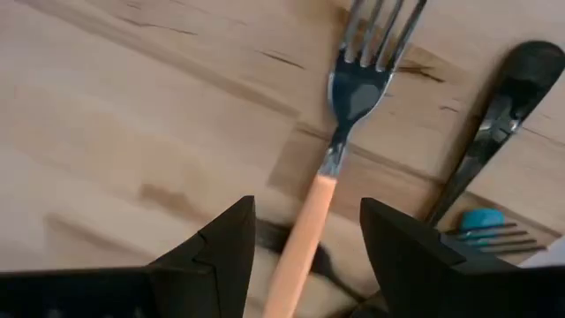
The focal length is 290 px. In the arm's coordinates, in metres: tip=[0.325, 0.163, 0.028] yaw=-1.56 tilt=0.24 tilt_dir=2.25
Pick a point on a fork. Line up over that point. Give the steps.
Fork: at (362, 74)
Spot straight below the gripper: (323, 163)
Gap right in the picture ≈ 0.013 m
Gap up in the picture ≈ 0.043 m
Picture right, in the arm's axes = (cos(yaw), sin(yaw)) = (cos(-1.56), sin(-1.56)) = (0.011, -1.000)
Picture up, in the arm's axes = (-sin(yaw), cos(yaw)) = (1.000, 0.011)
Move = gap right * picture right + gap up * picture up = 0.013 * (0.011, -1.000) + 0.043 * (1.000, 0.011) = (0.043, -0.013) m
Goal = tip + move = (0.325, 0.163) + (0.043, -0.013) = (0.368, 0.150) m
Length of the move = sqrt(0.043^2 + (-0.013)^2) = 0.045 m
Lined up to begin with (within 0.02 m)? 0.045 >= 0.02, so no
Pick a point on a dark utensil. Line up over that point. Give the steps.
Dark utensil: at (534, 63)
Spot straight below the gripper: (323, 163)
Gap right in the picture ≈ 0.075 m
Gap up in the picture ≈ 0.049 m
Picture right, in the arm's axes = (cos(yaw), sin(yaw)) = (cos(-1.56), sin(-1.56)) = (0.011, -1.000)
Picture up, in the arm's axes = (-sin(yaw), cos(yaw)) = (1.000, 0.011)
Move = gap right * picture right + gap up * picture up = 0.075 * (0.011, -1.000) + 0.049 * (1.000, 0.011) = (0.050, -0.074) m
Goal = tip + move = (0.325, 0.163) + (0.050, -0.074) = (0.375, 0.089) m
Length of the move = sqrt(0.050^2 + (-0.074)^2) = 0.089 m
Lined up to begin with (within 0.02 m)? 0.089 >= 0.02, so no
